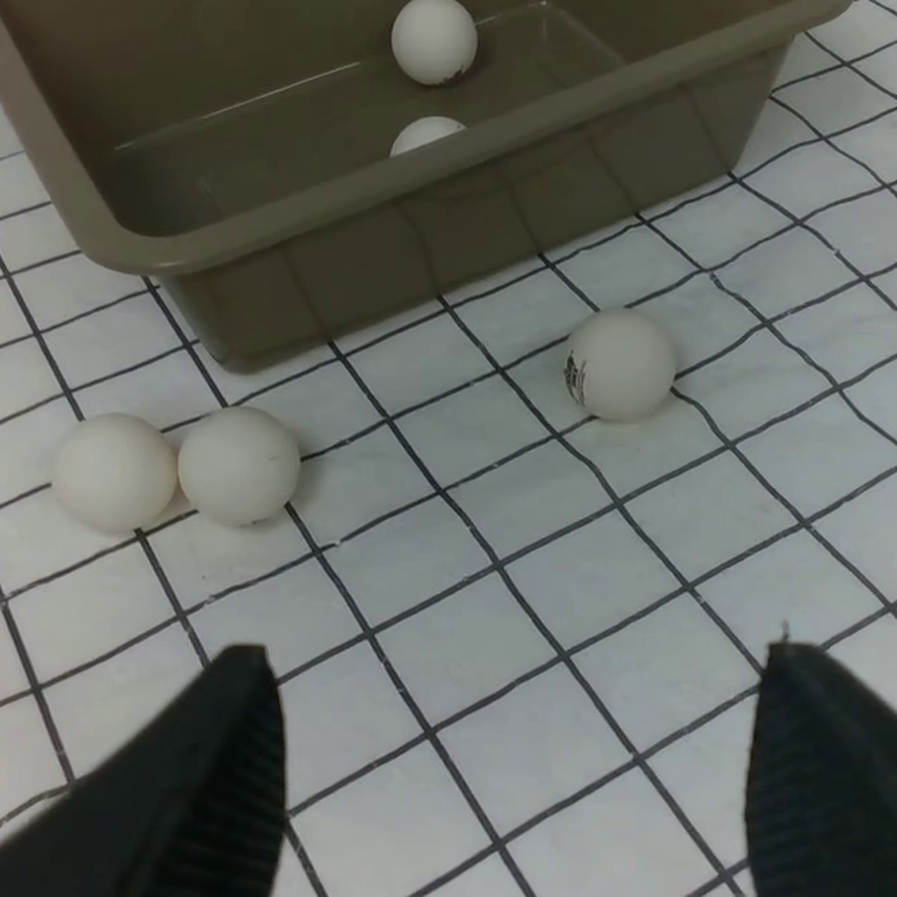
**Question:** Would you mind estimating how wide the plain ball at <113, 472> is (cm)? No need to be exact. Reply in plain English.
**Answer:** Probably around 4 centimeters.

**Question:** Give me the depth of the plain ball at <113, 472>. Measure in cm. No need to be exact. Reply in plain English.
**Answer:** The camera is 41 centimeters from the plain ball at <113, 472>.

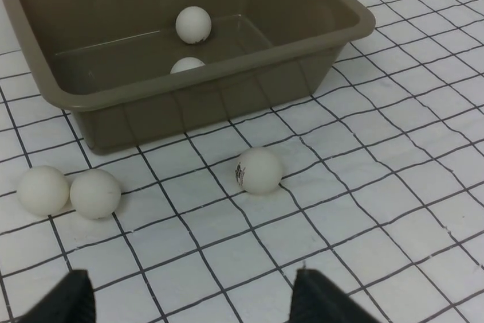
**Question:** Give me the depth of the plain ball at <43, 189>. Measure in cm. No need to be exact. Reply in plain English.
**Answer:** The camera is 41 centimeters from the plain ball at <43, 189>.

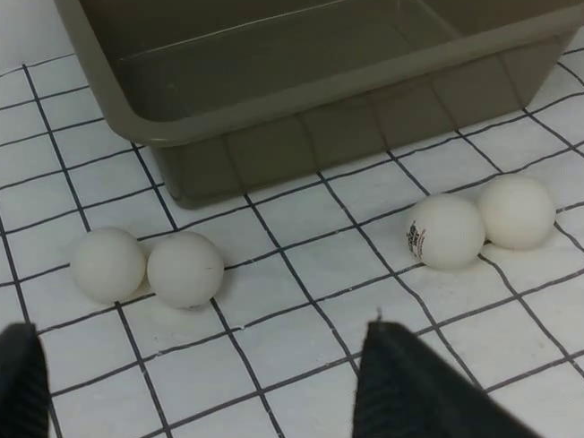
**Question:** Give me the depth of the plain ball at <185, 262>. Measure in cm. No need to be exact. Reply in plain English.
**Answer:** The camera is 42 centimeters from the plain ball at <185, 262>.

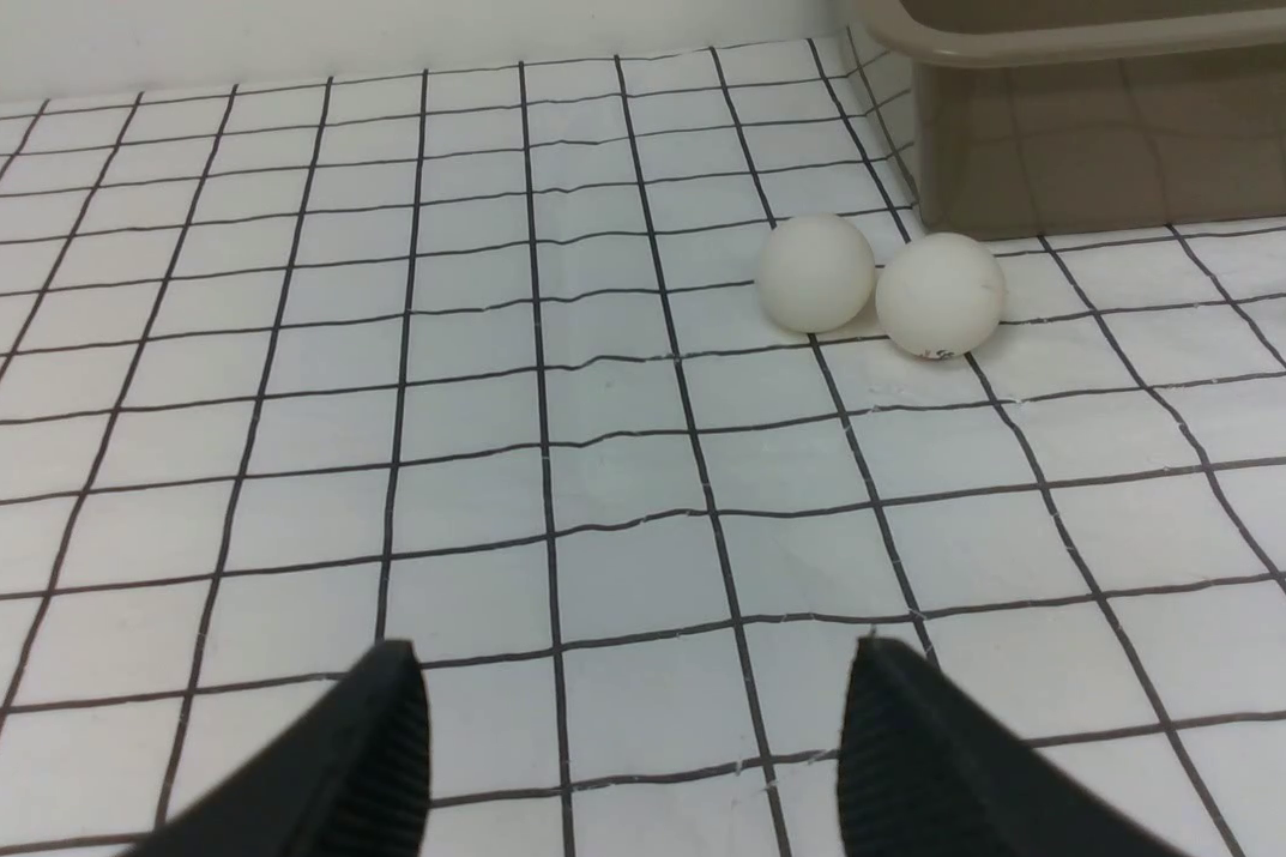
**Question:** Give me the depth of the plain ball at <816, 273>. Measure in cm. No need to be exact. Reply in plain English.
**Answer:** The camera is 36 centimeters from the plain ball at <816, 273>.

